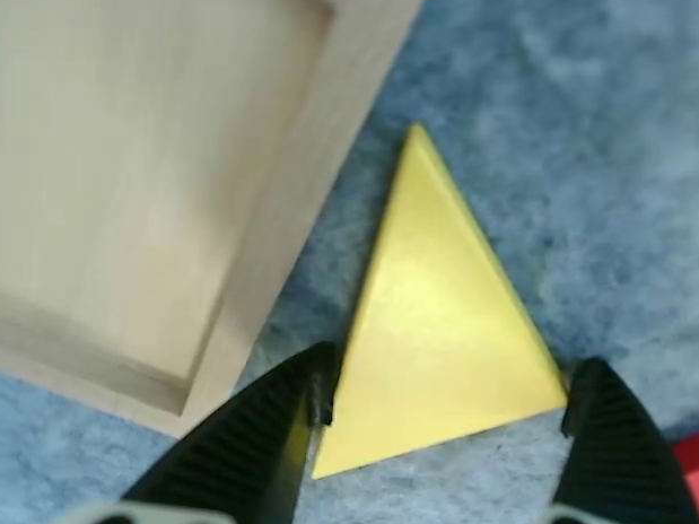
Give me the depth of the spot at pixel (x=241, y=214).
It's roughly 0.10 m from the lens.
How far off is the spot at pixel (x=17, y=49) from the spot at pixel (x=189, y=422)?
About 0.09 m, straight-line.
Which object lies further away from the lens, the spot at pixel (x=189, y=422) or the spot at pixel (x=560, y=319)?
That would be the spot at pixel (x=189, y=422).
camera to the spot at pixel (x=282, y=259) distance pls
0.10 m.
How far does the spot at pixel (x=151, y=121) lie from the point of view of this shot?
Depth: 0.09 m.
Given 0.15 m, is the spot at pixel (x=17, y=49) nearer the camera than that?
yes
